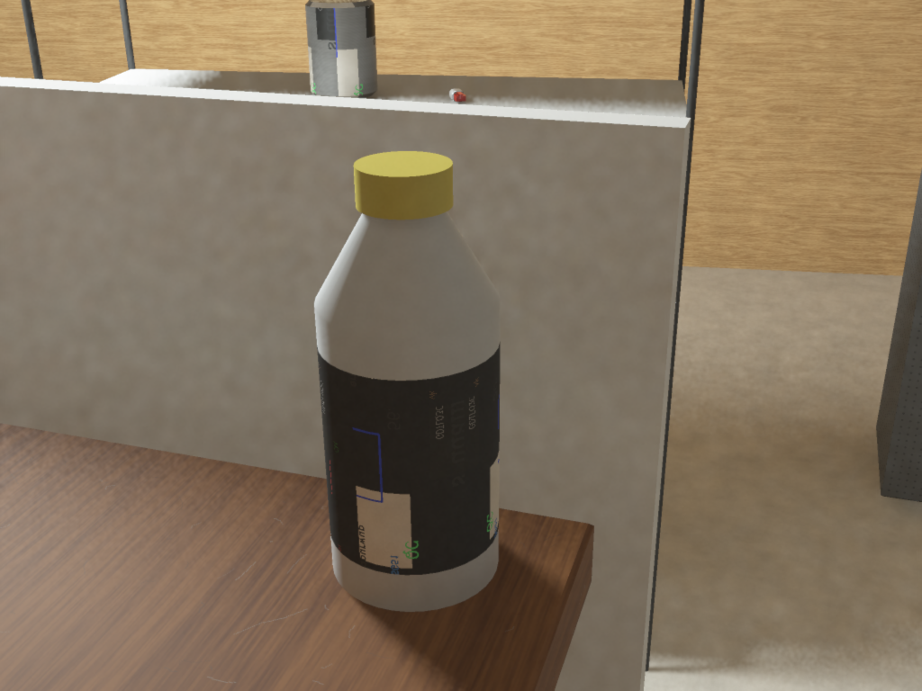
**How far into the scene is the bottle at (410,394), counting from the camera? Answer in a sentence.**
It's about 12.6 inches away.

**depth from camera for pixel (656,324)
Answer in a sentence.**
The camera is 19.1 inches from pixel (656,324).

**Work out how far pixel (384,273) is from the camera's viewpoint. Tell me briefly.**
Looks like 12.4 inches.

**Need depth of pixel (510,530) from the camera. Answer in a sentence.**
I'd say 15.6 inches.

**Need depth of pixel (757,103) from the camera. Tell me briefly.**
About 107.6 inches.

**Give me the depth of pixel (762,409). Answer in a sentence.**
Its depth is about 85.6 inches.

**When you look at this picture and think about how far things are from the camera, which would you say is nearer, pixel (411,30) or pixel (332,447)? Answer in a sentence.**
Pixel (332,447) is in front.

